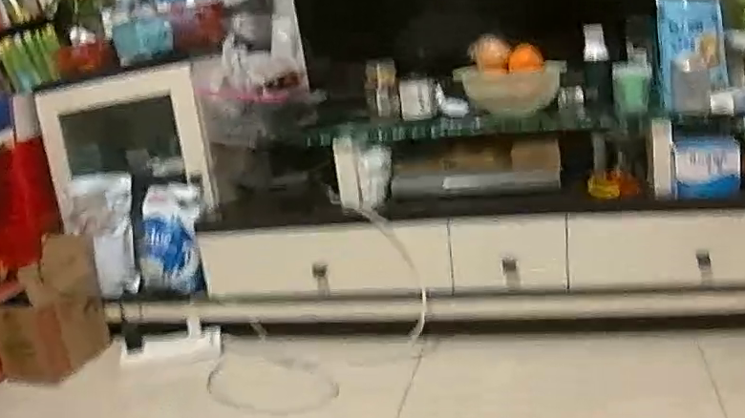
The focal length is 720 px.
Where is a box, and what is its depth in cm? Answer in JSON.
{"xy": [45, 332], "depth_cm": 157.8}
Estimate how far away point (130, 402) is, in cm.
148.5
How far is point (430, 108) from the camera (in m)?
1.457
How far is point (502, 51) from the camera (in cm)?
141.3
